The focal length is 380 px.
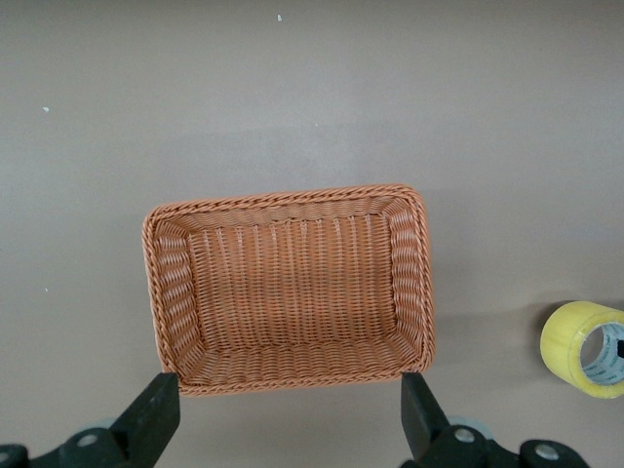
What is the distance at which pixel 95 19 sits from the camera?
0.483 meters

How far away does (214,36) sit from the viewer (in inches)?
19.17

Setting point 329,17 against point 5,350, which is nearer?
point 329,17

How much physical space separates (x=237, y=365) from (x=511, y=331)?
385 mm

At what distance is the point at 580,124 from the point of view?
0.505 m

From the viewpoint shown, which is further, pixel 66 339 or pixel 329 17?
pixel 66 339

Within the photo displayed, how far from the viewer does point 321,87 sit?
0.495 m

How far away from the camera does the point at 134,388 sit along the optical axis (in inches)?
20.92

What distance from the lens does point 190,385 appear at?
474 millimetres

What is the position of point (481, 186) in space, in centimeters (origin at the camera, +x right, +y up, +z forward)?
(22.6, 7.0, 51.1)

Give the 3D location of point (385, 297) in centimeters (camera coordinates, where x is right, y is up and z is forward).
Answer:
(9.6, -8.1, 51.5)

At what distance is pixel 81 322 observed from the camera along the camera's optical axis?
1.709 feet

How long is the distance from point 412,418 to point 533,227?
1.564 ft

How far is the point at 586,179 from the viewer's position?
0.512 m

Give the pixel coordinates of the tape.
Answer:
(584, 348)

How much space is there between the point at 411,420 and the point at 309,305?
1.274ft

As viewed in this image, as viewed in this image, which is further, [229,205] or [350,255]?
[350,255]

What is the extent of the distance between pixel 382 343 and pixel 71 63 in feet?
1.810
